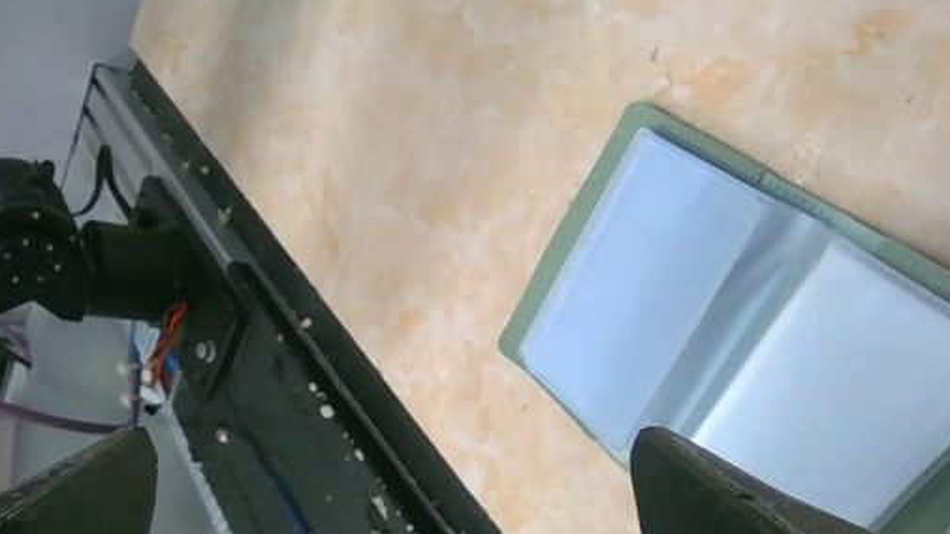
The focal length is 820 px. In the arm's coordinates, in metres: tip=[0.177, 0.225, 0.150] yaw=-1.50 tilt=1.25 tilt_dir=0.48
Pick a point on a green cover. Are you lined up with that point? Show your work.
Green cover: at (949, 512)
Spot straight below the gripper: (761, 459)
Gap right in the picture ≈ 0.053 m
Gap up in the picture ≈ -0.014 m
Picture right, in the arm's axes = (cos(yaw), sin(yaw)) = (cos(-1.50), sin(-1.50)) = (0.071, -0.997)
Picture up, in the arm's axes = (-sin(yaw), cos(yaw)) = (0.997, 0.071)
Move = gap right · picture right + gap up · picture up = 0.053 · (0.071, -0.997) + (-0.014) · (0.997, 0.071) = (-0.010, -0.054) m
New position = tip + move = (0.177, 0.225) + (-0.010, -0.054) = (0.167, 0.171) m
Distance to move = √((-0.010)² + (-0.054)²) = 0.055 m
Lined up (within 0.02 m)? 0.055 ≥ 0.02, so no
